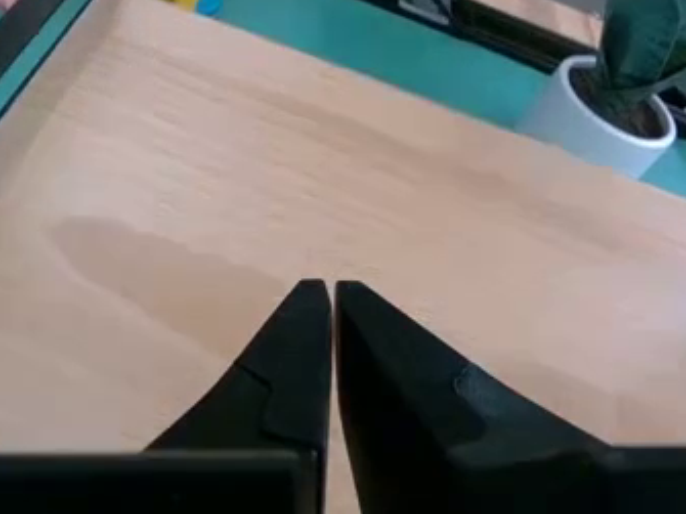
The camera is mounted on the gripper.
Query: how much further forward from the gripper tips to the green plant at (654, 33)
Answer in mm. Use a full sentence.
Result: Moving straight along its axis, the tool tip reaches the level of the green plant at (654, 33) after 345mm.
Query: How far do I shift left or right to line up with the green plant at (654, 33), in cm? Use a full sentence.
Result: To line the gripper up with the green plant at (654, 33), it needs to move 22.9cm right.
